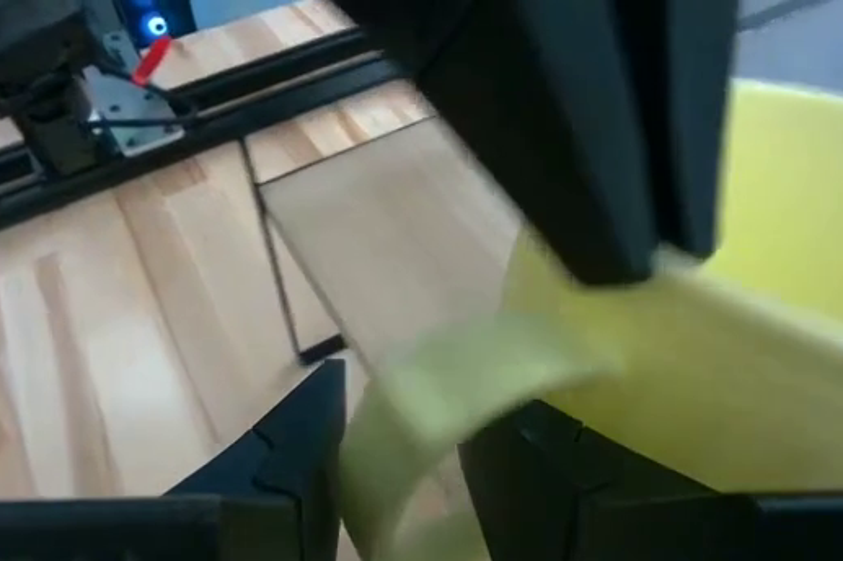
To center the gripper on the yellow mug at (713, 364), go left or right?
right
